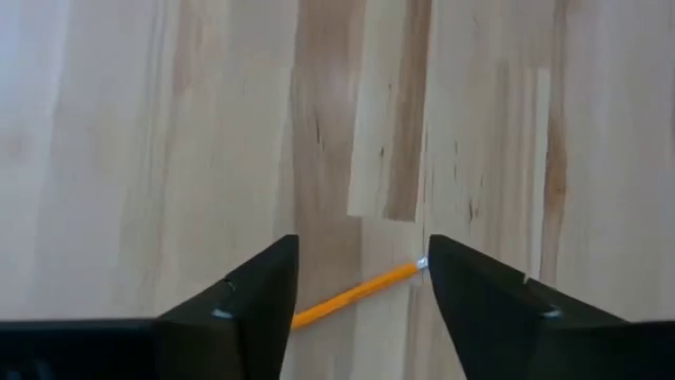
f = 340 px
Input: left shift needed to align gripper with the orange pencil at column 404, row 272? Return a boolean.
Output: false
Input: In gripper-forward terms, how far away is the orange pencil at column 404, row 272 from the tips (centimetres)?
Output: 8.8 centimetres
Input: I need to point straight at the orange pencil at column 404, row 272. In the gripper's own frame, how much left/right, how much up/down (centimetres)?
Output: right by 3.0 centimetres; down by 6.5 centimetres
